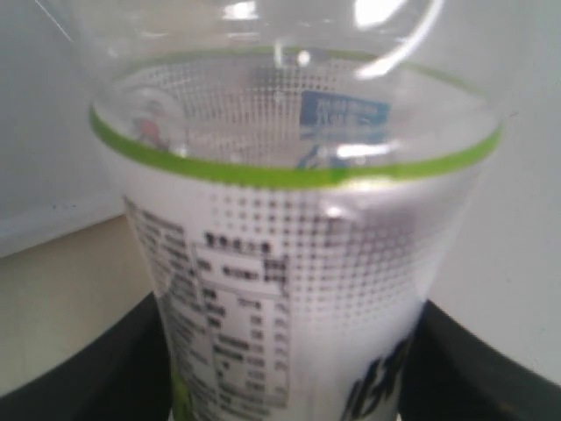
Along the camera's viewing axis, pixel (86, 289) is 182 millimetres out.
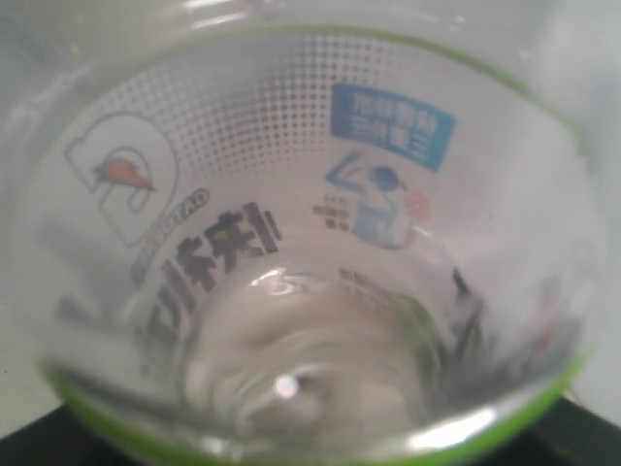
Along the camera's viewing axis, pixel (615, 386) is 240 millimetres out.
